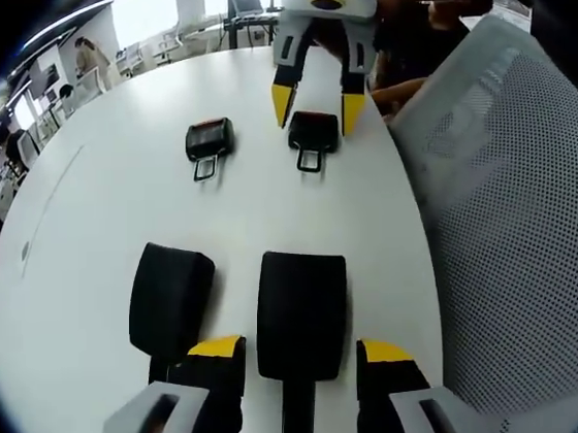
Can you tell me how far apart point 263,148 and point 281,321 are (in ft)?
0.569

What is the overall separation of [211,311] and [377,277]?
0.123m

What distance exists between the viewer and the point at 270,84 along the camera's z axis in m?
0.328

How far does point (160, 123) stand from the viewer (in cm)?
27.1

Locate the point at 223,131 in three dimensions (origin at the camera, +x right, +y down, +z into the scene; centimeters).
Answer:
(-6.8, -8.8, 20.7)

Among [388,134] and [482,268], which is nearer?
[482,268]

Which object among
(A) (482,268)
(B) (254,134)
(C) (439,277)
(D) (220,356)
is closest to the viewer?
(D) (220,356)

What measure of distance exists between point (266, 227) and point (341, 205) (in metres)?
0.066

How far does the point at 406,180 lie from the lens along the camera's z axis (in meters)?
0.204

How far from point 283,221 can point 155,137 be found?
228 mm

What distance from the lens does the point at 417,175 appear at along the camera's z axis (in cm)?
21.3

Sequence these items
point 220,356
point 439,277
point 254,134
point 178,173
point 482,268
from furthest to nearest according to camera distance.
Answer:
1. point 254,134
2. point 178,173
3. point 439,277
4. point 482,268
5. point 220,356

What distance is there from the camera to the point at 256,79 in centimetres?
34.3

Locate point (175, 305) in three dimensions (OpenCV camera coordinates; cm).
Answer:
(-6.9, 5.3, 11.2)

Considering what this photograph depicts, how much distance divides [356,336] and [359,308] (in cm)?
2.0

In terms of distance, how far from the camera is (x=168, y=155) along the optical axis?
0.225 metres

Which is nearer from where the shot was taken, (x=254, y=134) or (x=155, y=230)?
(x=155, y=230)

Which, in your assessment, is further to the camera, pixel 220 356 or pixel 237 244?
pixel 237 244

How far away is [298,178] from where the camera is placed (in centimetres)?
20.0

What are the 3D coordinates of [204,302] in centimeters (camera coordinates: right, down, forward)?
(-5.7, 5.7, 13.2)

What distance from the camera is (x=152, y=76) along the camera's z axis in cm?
46.5

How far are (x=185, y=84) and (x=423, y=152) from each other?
0.455m

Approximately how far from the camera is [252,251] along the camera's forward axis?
0.161 meters
